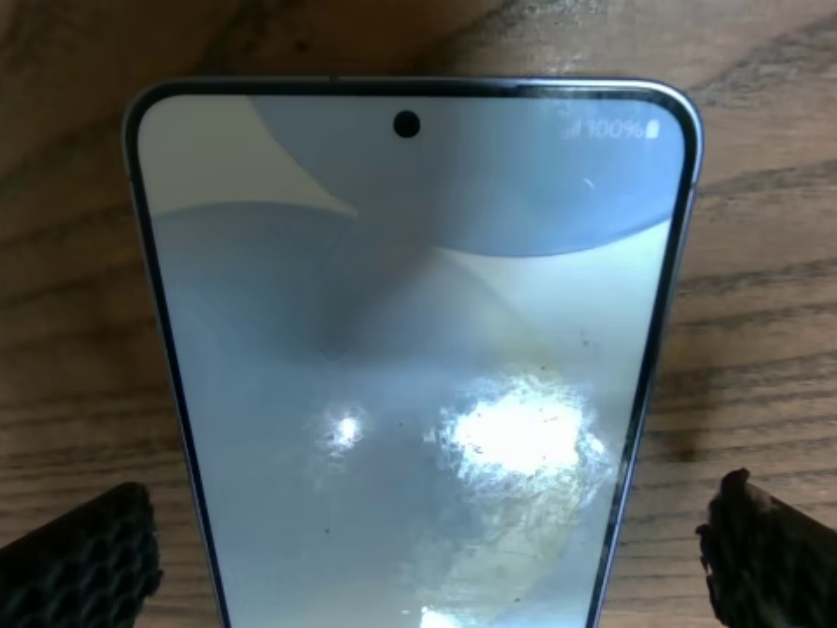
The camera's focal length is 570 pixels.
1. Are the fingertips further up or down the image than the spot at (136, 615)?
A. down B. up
B
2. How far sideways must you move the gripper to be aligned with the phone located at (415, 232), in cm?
right by 0.1 centimetres
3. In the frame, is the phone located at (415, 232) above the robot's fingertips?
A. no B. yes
B
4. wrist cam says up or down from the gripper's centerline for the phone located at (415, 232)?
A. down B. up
B
